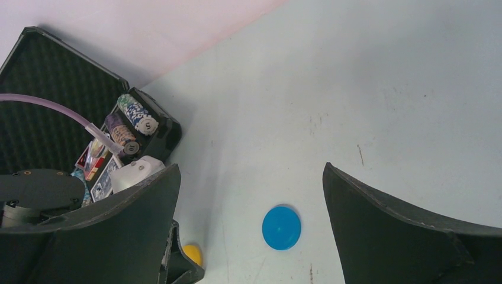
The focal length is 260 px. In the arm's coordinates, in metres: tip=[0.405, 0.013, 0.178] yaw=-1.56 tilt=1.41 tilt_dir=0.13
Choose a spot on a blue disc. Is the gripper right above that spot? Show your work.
Blue disc: at (281, 227)
Where the gripper would land: (342, 216)
Offset right in the picture ≈ -0.073 m
Offset up in the picture ≈ -0.004 m
Picture right, in the arm's axes = (cos(yaw), sin(yaw)) = (cos(-1.56), sin(-1.56)) = (0.011, -1.000)
Picture up, in the arm's axes = (-sin(yaw), cos(yaw)) = (1.000, 0.011)
Move = offset right · picture right + offset up · picture up = -0.073 · (0.011, -1.000) + (-0.004) · (1.000, 0.011) = (-0.005, 0.073) m
Goal = tip + move = (0.405, 0.013) + (-0.005, 0.073) = (0.400, 0.086) m
Length of the move = √((-0.005)² + 0.073²) = 0.073 m
Lined up (within 0.02 m)? 0.073 ≥ 0.02, so no
